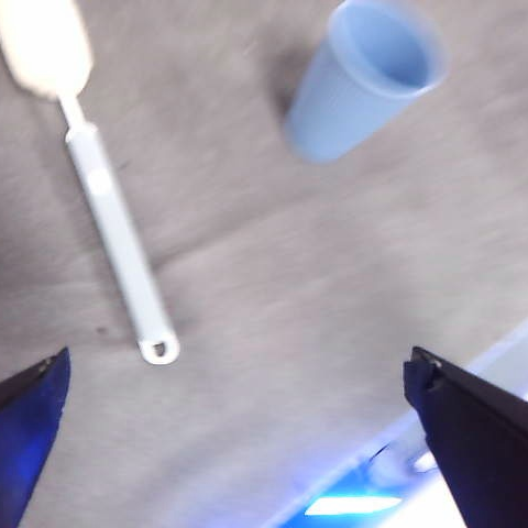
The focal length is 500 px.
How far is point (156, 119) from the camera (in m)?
0.383
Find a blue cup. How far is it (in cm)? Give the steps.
Location: (377, 61)
Edges: (324, 40), (386, 121)
Size in the image = √((386 − 324)² + (121 − 40)²) = 102 px
True size ≈ 7.0 cm
Distance from the camera = focal length × true size / size in the image = 500 × 7.0 / 102 = 34.3 cm
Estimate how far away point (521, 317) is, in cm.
42.5
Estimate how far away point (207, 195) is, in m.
0.372
